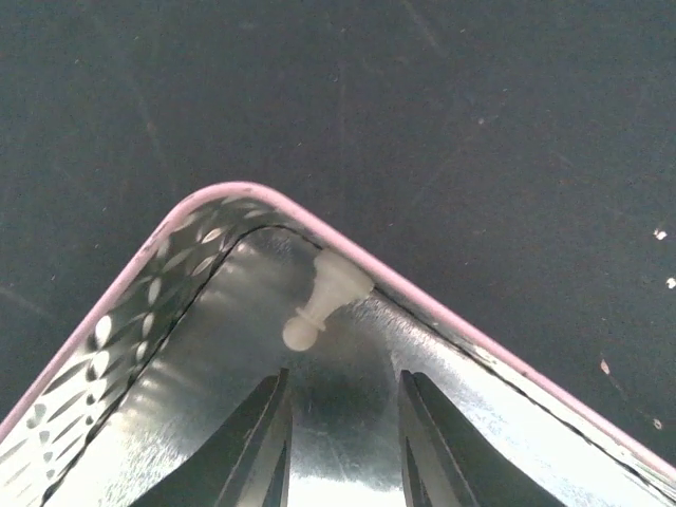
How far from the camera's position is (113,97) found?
0.118 m

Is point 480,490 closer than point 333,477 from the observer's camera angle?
Yes

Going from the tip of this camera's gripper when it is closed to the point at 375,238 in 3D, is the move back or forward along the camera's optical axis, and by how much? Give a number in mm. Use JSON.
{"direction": "forward", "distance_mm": 19}

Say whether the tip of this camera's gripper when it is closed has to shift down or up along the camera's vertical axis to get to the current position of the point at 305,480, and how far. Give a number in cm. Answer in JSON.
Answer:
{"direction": "down", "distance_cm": 2.4}

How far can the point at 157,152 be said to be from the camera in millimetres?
117

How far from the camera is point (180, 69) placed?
0.119 metres

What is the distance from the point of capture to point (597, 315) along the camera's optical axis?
0.113 meters

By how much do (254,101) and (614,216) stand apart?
107mm

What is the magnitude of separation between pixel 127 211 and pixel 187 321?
0.035 meters

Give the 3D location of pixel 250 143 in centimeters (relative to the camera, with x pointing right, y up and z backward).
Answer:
(-2.3, 3.2, -11.7)

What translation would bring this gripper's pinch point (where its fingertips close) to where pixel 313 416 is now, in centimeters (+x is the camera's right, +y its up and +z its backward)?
(-0.8, -0.9, -1.1)

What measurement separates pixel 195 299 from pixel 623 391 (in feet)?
0.390

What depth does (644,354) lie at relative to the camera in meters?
0.112

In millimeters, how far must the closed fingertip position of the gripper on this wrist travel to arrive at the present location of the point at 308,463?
24

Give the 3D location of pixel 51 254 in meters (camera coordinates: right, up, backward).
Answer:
(-0.079, 0.000, -0.114)

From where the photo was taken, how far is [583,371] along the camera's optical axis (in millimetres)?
112

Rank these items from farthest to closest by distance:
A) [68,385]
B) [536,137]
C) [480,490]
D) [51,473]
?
[536,137]
[51,473]
[68,385]
[480,490]

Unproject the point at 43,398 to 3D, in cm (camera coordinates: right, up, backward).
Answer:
(-5.1, -2.5, -7.2)

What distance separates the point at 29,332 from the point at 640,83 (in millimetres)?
187

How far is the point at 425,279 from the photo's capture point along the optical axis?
11.3cm

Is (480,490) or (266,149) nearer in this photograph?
(480,490)

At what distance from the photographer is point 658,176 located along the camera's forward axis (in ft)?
0.383

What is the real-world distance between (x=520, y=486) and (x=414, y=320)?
0.059m

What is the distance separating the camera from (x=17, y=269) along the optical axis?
113mm

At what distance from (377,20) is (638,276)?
104 mm

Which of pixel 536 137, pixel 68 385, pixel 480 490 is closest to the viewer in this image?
pixel 480 490
